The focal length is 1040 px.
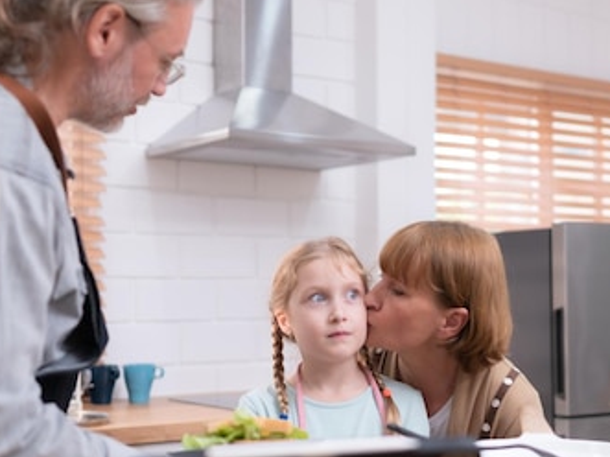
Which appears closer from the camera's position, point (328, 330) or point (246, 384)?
point (328, 330)

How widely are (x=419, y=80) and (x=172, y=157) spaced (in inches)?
39.4

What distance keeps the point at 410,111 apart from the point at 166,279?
1.09 metres

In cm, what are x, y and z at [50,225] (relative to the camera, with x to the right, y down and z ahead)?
(-26, 0, 106)

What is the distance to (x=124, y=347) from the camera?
10.9 ft

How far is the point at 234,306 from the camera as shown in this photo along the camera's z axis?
3.54 m

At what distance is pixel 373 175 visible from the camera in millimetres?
3744

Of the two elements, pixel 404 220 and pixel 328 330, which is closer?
pixel 328 330

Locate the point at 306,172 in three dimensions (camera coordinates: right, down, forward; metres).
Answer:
(0.01, -0.20, 3.72)

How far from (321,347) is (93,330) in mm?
874

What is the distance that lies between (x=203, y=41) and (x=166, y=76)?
2149mm

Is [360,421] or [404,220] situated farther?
[404,220]

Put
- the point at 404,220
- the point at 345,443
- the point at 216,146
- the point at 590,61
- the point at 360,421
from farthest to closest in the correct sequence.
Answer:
the point at 590,61, the point at 404,220, the point at 216,146, the point at 360,421, the point at 345,443

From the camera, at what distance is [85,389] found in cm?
313

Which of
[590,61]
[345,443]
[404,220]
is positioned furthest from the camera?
[590,61]

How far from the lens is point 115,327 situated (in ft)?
10.8

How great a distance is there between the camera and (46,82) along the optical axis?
1306 millimetres

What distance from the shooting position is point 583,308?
3.55 m

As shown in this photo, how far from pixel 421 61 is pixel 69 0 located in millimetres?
2711

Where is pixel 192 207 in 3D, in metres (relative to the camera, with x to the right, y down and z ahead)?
(-0.37, -0.07, 3.49)

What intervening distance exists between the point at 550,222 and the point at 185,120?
1875 millimetres

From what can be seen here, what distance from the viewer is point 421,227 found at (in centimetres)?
218

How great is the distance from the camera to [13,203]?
1.02 metres
